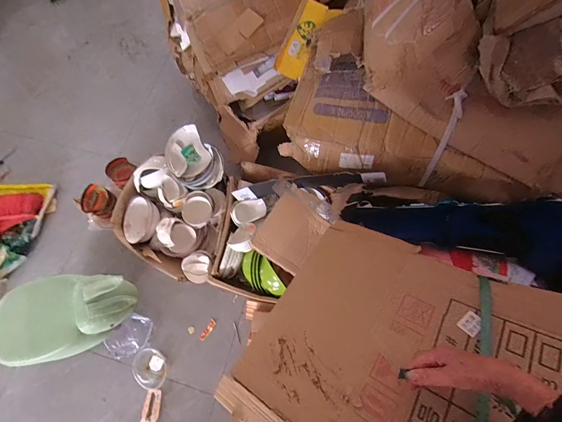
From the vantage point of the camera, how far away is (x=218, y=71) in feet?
3.607

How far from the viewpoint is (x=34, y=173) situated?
4.705ft

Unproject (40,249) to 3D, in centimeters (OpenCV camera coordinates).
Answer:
(-108.2, 17.2, 128.9)

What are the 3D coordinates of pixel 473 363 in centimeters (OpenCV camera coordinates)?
(24.9, 19.7, 37.1)

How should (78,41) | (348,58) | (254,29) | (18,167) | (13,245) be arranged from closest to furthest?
(348,58) → (254,29) → (13,245) → (18,167) → (78,41)

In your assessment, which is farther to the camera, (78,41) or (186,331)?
(78,41)

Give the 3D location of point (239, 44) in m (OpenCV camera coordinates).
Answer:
(-0.155, -0.616, 1.059)

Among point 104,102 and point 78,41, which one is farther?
point 78,41

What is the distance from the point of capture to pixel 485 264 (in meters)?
0.811

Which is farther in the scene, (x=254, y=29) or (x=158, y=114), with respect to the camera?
(x=158, y=114)

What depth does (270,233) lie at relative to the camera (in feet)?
2.599

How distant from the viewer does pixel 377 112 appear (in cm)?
81.6

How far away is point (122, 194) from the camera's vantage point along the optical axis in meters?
1.150

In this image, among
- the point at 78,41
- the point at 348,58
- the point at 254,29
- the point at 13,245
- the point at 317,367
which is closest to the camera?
the point at 317,367

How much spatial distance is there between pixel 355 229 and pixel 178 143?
0.775 metres

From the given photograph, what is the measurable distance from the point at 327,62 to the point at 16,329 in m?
1.293

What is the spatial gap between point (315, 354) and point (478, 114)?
757mm

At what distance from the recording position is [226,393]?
0.545 meters

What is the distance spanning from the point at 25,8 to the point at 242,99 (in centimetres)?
196.5

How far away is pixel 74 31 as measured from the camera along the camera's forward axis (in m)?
1.802

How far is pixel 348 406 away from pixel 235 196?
29.63 inches

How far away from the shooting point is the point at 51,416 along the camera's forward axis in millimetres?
1129

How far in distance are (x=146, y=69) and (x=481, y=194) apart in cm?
171.2
